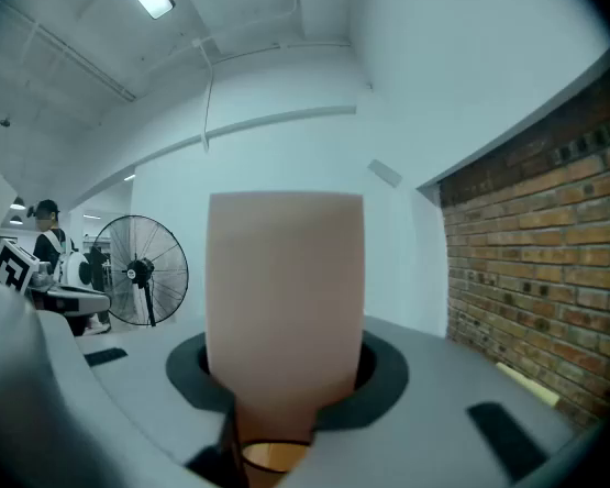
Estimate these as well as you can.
1. How far into the scene is the spot at 164,102, counting from the camera?
110.8 centimetres.
2. What's the depth to the spot at 166,139?
109.6 centimetres.
3. How much distance separates the camera from the spot at 298,174?
107.6 centimetres.
4. Depth of the spot at 368,210 from the viewer?
104.4 centimetres.
5. What's the length of the vector from the spot at 180,276 to the spot at 252,144?
111.6 centimetres.
6. Where along the depth axis is the spot at 180,276, counting from the camera?
96.7 centimetres.
7. In this picture, how far from the camera is the spot at 221,132?
110.2 centimetres.
8. Judge whether the spot at 252,144 lies more than 180 centimetres away from the camera.
Nope.
